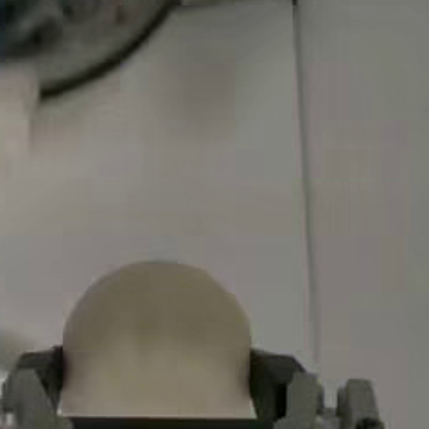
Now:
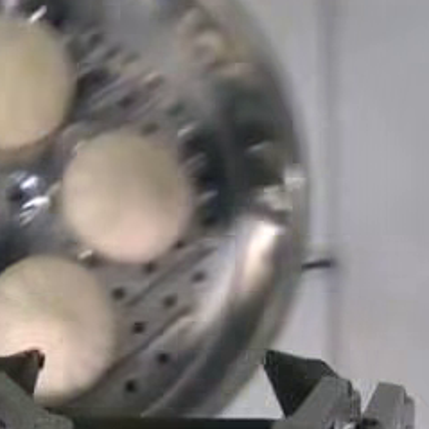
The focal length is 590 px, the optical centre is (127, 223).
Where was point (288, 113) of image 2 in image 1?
out of view
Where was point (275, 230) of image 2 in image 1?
out of view
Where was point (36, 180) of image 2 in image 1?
out of view
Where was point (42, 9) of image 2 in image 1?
out of view
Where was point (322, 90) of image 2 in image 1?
out of view
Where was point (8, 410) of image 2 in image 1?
on the gripper
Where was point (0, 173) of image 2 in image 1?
out of view
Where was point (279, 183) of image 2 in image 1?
out of view
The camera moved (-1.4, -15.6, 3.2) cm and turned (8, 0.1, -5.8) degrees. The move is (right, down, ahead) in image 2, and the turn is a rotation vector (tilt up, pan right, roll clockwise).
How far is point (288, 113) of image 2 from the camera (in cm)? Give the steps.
Same point in image 1: out of view, so can't triangulate
Depth by eye ≈ 31.8 cm
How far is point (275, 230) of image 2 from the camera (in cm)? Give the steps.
Same point in image 1: out of view, so can't triangulate
Depth by eye ≈ 30.6 cm
